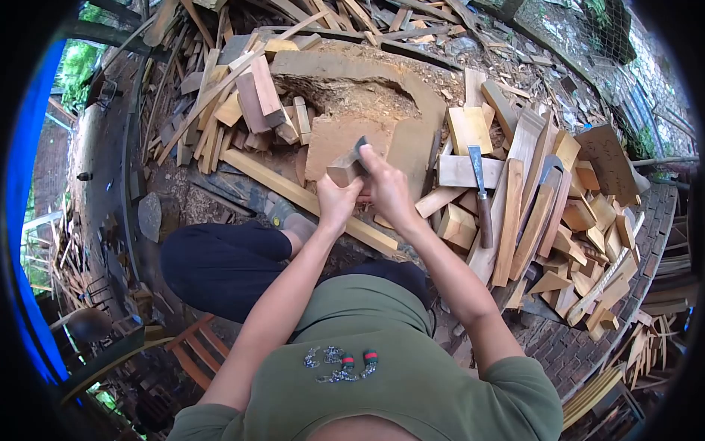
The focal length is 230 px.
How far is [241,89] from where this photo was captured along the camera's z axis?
46.6 cm

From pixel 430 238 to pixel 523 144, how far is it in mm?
443

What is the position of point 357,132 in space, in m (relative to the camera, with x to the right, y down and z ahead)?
(0.011, -0.191, 0.472)

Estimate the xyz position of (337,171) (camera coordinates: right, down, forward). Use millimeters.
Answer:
(-25, -82, 379)

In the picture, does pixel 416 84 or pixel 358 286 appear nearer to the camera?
pixel 358 286

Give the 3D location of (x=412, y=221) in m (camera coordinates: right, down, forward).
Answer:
(0.091, 0.002, 0.344)

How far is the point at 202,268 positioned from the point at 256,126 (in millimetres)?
366

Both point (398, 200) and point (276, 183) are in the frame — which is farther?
point (276, 183)

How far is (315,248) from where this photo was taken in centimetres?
35.1

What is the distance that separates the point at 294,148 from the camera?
64.8cm

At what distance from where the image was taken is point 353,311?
351mm

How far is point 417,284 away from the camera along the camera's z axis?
0.471 meters

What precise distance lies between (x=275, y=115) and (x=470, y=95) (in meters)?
0.558

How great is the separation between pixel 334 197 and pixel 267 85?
0.359 meters

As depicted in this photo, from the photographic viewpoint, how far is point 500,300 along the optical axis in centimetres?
59.0

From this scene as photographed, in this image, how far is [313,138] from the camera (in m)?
0.485

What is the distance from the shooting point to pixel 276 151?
0.659 m

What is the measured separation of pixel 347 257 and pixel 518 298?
3.088 feet

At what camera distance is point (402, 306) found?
1.203 ft

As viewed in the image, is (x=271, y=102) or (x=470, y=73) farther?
(x=470, y=73)

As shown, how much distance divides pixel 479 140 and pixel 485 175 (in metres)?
0.107

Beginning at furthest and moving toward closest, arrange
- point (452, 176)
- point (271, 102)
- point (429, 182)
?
point (429, 182) → point (452, 176) → point (271, 102)

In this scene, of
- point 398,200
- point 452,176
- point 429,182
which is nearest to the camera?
point 398,200
